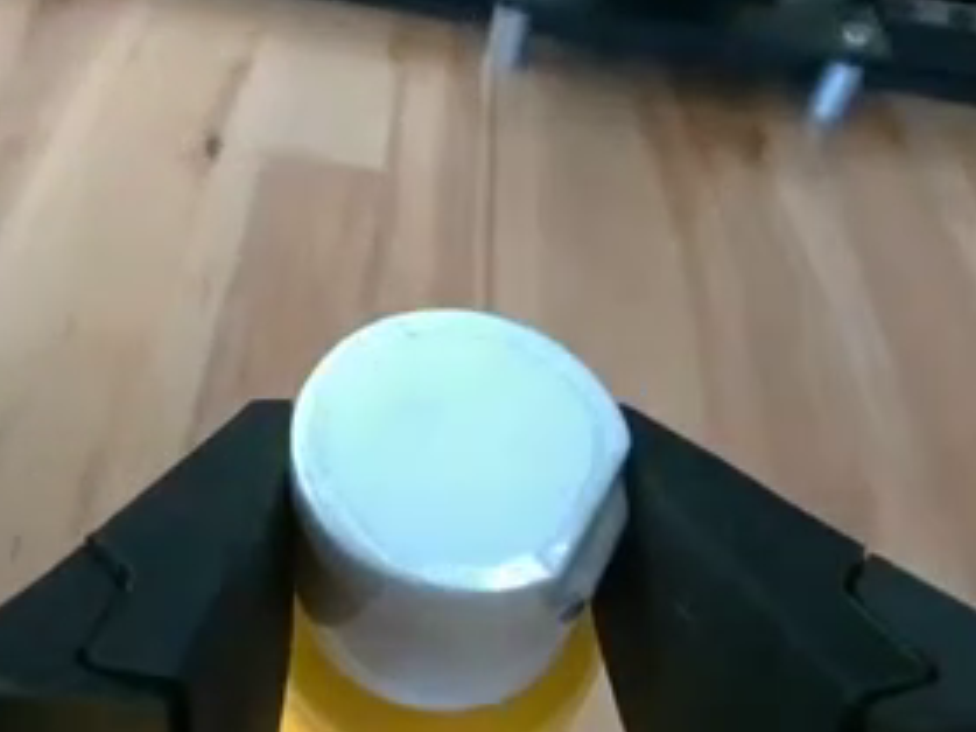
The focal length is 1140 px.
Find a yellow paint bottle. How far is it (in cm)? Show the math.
Pixel: (460, 429)
Opposite edges: (297, 599), (587, 621)
Size in the image = √((587 − 297)² + (621 − 599)²) = 291 px
True size ≈ 2.3 cm
Depth = focal length × true size ÷ size in the image = 1140 × 2.3 ÷ 291 = 9.0 cm
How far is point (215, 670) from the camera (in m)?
0.069
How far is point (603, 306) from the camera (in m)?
0.284
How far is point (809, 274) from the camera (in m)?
0.302
